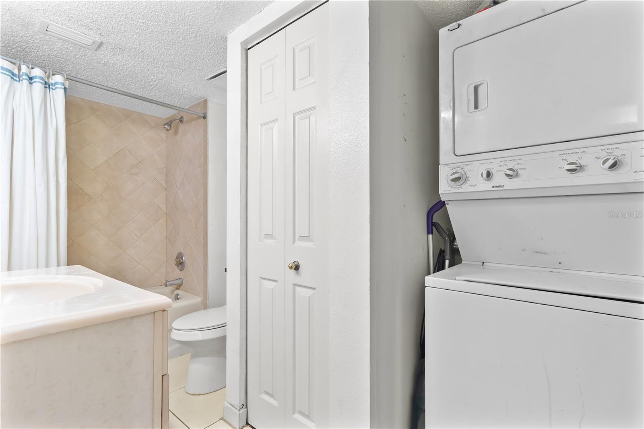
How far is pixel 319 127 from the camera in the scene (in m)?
1.37

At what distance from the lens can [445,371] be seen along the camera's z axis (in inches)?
41.2

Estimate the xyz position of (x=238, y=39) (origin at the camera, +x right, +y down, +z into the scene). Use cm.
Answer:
(-45, -94, 170)

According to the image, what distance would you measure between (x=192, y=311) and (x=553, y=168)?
266 cm

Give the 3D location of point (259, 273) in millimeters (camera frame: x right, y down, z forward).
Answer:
(-318, 301, 1626)

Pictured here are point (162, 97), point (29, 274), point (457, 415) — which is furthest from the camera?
point (162, 97)

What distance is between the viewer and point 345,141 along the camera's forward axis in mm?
1201

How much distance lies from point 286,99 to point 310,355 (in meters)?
1.17

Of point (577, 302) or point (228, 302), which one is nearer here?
point (577, 302)

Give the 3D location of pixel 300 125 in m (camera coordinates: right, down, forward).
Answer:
(-0.10, -0.41, 1.46)

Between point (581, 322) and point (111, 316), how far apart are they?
1.27 metres

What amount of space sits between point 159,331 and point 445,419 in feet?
3.19

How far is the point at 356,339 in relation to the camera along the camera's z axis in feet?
3.75

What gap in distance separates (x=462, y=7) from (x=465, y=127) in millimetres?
777

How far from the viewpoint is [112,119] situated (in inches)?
111

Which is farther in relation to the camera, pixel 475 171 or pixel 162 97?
pixel 162 97

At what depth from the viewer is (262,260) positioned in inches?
63.7

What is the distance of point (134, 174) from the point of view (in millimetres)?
2947

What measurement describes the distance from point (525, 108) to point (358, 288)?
826 mm

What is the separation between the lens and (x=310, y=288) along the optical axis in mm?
1409

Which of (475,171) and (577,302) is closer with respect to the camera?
(577,302)

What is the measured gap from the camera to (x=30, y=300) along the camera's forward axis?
1268 mm

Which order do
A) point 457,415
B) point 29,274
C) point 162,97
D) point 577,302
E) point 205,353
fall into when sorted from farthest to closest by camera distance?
point 162,97 → point 205,353 → point 29,274 → point 457,415 → point 577,302
